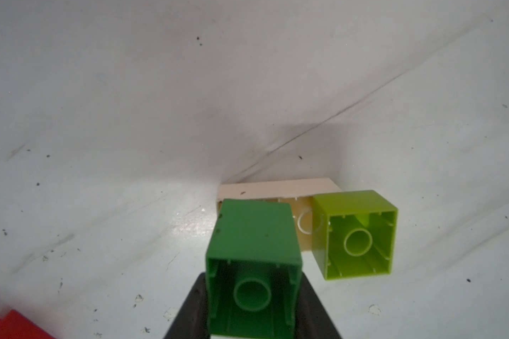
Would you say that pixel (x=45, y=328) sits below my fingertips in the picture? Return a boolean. True.
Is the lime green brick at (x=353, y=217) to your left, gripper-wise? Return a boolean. False
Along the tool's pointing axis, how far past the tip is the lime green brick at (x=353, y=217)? 21 millimetres.
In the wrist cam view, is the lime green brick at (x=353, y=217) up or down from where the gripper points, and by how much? Up: 15 millimetres.
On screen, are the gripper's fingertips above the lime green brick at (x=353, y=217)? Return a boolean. False.
